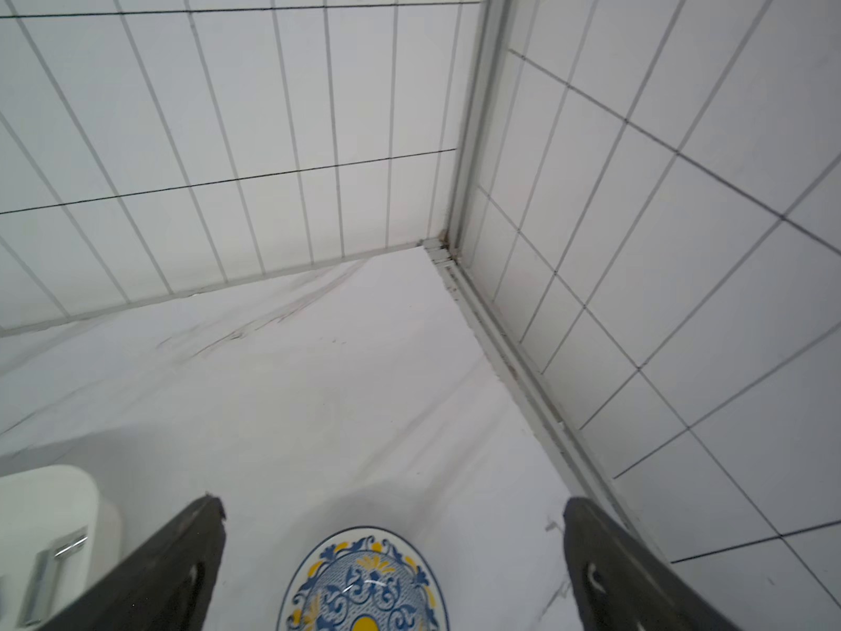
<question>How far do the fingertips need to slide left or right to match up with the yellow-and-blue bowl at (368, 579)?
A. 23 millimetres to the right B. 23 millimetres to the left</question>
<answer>B</answer>
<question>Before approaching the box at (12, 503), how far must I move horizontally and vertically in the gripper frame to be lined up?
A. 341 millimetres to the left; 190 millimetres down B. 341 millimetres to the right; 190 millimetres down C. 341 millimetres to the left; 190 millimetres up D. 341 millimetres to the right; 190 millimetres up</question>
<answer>A</answer>
